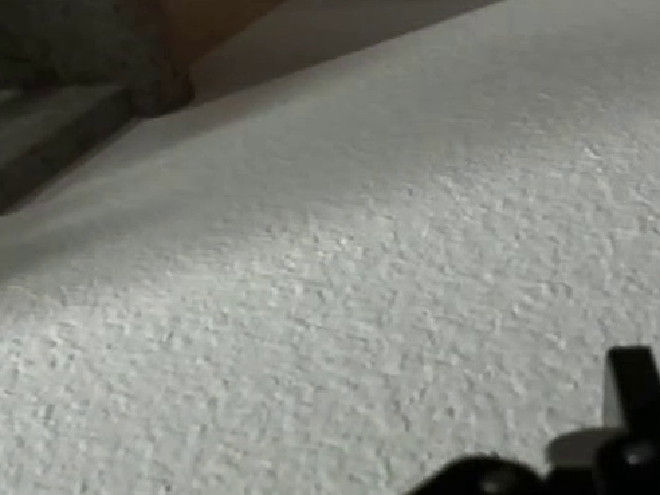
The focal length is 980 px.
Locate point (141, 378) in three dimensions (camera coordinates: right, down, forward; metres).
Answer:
(-0.051, 0.037, 0.290)

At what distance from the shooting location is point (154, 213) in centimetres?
40.0

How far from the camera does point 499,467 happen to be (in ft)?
0.39

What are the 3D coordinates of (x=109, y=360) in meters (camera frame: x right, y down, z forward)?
(-0.062, 0.033, 0.304)

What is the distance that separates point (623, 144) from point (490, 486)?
27.3 cm

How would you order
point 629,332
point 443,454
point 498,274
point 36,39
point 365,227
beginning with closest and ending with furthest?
point 443,454, point 629,332, point 498,274, point 365,227, point 36,39

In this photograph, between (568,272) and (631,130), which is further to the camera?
(631,130)

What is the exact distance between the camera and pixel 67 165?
46.8cm

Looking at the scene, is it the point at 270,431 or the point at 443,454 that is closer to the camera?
the point at 443,454

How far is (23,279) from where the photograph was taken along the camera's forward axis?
37.0cm

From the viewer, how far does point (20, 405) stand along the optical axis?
0.29 meters

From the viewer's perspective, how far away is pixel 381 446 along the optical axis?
0.23 metres

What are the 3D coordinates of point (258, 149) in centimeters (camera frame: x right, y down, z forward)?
(-2.9, -4.1, 43.9)

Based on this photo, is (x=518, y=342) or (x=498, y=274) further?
(x=498, y=274)

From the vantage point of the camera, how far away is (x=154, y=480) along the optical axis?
0.24 metres

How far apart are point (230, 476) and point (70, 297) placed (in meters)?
0.13

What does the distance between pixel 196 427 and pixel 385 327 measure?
0.191ft

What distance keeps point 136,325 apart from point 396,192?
0.349 feet

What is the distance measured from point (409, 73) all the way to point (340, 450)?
0.961 ft

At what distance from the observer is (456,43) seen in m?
0.53

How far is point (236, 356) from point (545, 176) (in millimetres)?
135

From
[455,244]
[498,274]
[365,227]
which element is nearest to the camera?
[498,274]

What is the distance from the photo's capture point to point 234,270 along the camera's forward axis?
1.112 feet
